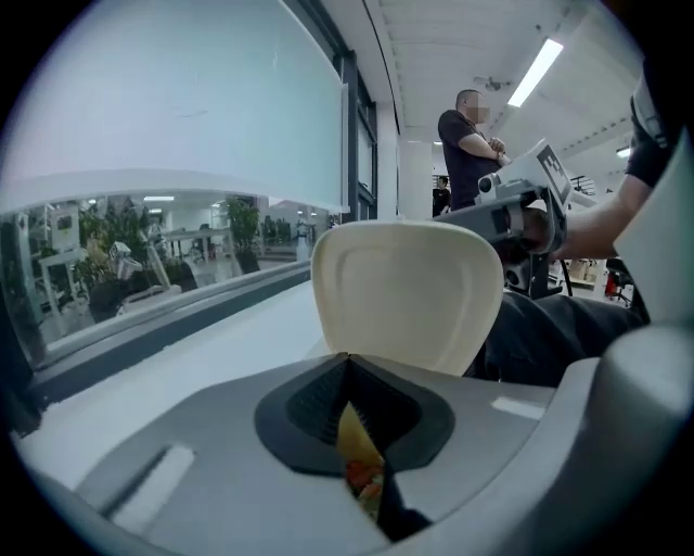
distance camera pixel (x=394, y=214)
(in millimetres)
2004 millimetres
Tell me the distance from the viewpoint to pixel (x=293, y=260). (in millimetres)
862 millimetres
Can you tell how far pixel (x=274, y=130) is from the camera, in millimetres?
525 millimetres
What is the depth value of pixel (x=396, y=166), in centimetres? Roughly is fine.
186 centimetres
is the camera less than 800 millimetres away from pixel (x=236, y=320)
yes
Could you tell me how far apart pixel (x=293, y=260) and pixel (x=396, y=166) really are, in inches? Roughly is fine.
75 inches
